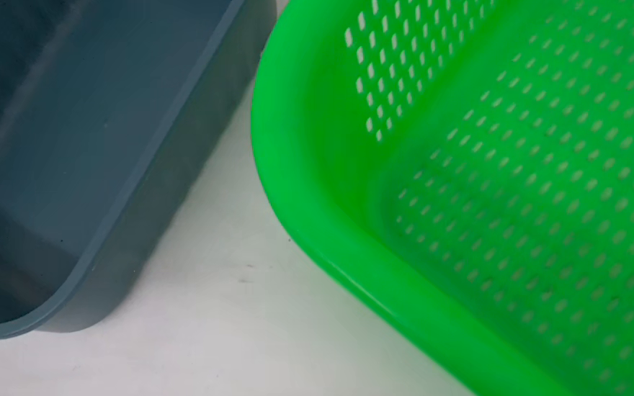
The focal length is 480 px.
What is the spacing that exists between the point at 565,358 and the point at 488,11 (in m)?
0.151

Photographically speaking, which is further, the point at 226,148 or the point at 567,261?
the point at 226,148

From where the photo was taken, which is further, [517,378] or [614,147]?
[614,147]

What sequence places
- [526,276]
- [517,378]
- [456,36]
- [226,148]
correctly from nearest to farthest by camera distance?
[517,378]
[526,276]
[456,36]
[226,148]

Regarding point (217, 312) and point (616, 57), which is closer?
point (217, 312)

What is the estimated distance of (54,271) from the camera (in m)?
0.251

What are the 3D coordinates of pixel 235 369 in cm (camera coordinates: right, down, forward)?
(-4.0, 7.8, 22.6)

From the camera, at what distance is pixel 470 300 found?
0.743 feet

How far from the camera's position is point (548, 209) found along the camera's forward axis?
0.239m

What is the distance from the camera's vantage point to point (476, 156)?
251 millimetres

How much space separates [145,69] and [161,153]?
113 millimetres

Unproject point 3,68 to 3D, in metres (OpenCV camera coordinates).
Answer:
(-0.190, -0.074, 0.277)

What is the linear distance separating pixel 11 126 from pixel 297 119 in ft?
0.736

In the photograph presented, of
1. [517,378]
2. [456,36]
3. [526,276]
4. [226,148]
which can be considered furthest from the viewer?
[226,148]

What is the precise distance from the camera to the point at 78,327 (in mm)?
220

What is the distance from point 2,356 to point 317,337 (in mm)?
178

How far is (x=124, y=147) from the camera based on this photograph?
0.908 feet

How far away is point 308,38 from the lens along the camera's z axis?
17.5 centimetres

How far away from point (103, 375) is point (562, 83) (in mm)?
261

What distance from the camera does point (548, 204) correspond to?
0.239 metres

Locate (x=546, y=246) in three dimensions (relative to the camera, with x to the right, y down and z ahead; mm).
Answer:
(97, 22, 233)

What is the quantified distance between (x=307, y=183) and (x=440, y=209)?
10.8 cm

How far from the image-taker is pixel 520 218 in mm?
238
